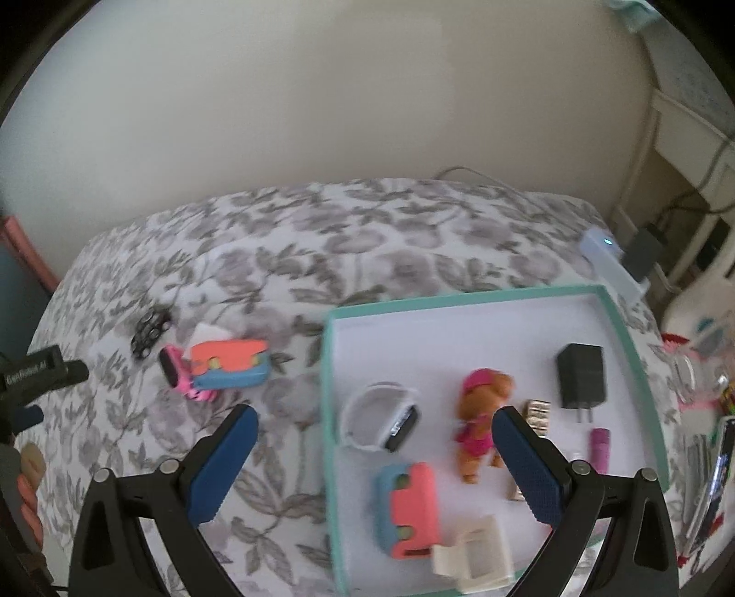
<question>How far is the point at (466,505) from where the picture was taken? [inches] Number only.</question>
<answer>6.6</answer>
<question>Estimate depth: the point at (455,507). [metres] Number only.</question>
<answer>0.168</answer>
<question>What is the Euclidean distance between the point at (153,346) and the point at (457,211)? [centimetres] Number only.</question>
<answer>42.5</answer>
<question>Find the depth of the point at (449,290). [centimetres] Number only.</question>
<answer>27.6</answer>
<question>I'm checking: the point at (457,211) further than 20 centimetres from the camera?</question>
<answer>yes</answer>
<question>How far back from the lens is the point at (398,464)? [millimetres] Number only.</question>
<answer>175</answer>
